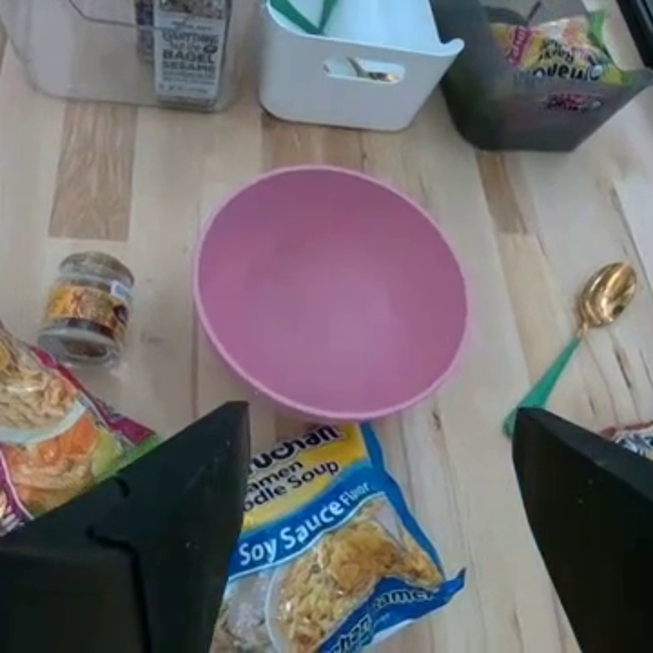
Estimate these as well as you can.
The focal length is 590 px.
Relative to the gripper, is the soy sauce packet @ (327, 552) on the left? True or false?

true

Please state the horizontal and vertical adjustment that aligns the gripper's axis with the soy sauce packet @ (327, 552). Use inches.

Go 0.5 inches left and 5.3 inches down.

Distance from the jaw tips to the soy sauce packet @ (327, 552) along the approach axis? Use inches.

Roughly 4.8 inches ahead of the tips.

